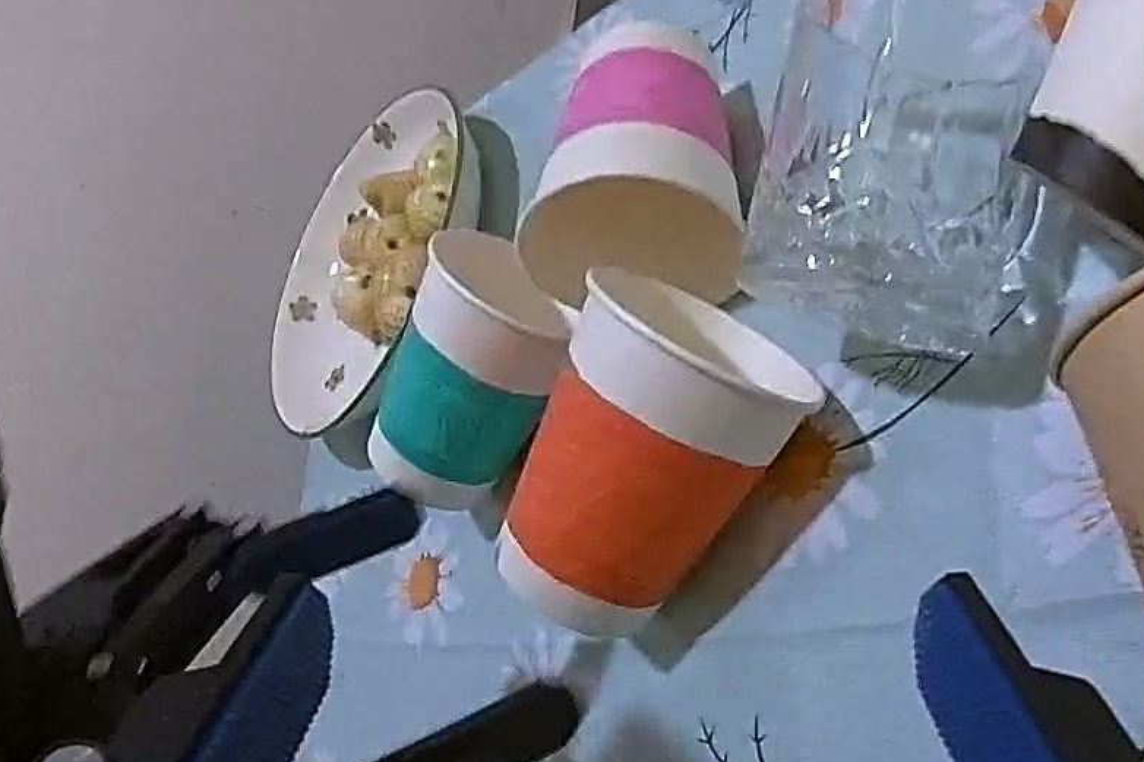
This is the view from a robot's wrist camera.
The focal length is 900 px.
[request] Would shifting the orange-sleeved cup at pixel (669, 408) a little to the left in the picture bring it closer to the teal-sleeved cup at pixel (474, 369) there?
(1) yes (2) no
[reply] 1
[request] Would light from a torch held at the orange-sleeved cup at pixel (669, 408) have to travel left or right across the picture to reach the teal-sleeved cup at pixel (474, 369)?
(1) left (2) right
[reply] 1
